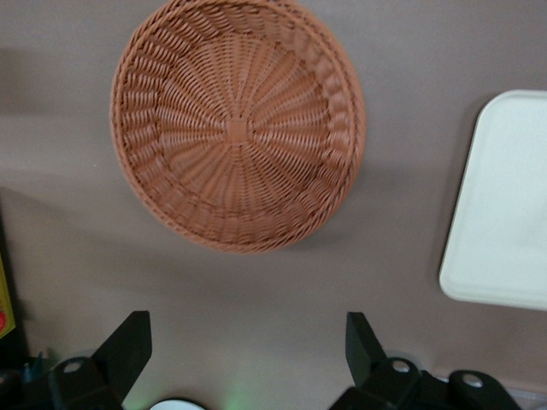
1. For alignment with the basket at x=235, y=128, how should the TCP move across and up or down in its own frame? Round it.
It's 0.04 meters to the left and 0.11 meters up in the gripper's frame.
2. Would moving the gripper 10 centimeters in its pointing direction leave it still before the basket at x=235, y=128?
yes
